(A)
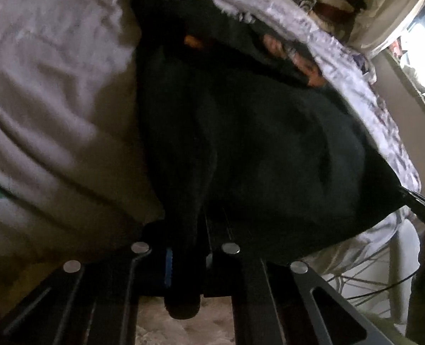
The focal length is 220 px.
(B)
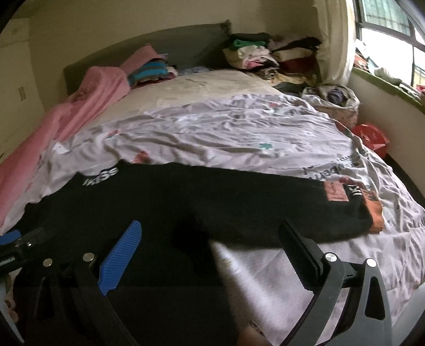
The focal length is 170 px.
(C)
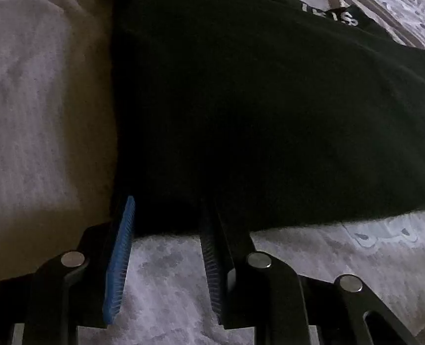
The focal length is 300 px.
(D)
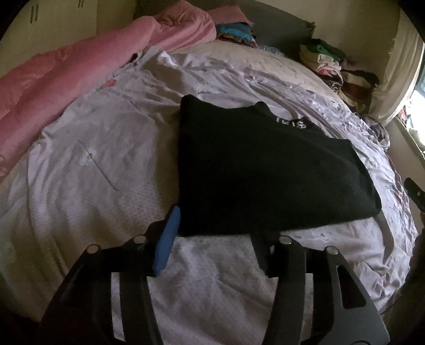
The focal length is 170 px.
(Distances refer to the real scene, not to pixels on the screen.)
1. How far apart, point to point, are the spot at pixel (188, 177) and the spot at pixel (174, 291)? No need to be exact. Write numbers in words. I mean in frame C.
Five centimetres
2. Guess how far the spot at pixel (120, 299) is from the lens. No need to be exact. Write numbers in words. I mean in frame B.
Fourteen centimetres
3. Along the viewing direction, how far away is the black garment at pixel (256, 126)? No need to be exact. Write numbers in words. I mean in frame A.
Twenty-one centimetres
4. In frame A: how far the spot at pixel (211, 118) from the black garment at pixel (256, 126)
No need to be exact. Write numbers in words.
Five centimetres
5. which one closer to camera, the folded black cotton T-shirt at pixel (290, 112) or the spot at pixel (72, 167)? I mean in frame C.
The spot at pixel (72, 167)
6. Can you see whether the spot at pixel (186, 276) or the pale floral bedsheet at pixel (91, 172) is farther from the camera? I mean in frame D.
The pale floral bedsheet at pixel (91, 172)
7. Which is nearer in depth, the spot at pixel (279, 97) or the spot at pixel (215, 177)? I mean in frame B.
The spot at pixel (215, 177)
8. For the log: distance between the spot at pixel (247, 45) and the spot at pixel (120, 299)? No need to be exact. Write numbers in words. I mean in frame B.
One hundred eighty centimetres
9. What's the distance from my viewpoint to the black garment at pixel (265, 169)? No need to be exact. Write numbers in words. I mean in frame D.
Twenty-one centimetres
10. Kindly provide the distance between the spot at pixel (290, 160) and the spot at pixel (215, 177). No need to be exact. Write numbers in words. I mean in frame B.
Fifteen centimetres
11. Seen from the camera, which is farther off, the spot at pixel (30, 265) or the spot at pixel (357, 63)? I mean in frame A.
The spot at pixel (357, 63)
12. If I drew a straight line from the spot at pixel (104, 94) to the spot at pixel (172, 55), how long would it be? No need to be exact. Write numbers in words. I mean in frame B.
One hundred one centimetres
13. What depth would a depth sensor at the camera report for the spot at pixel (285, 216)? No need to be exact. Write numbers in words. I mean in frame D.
Eighteen centimetres
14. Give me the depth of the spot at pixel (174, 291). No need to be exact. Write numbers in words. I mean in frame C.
Thirteen centimetres
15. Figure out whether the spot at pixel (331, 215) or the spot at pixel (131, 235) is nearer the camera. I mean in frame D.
The spot at pixel (131, 235)
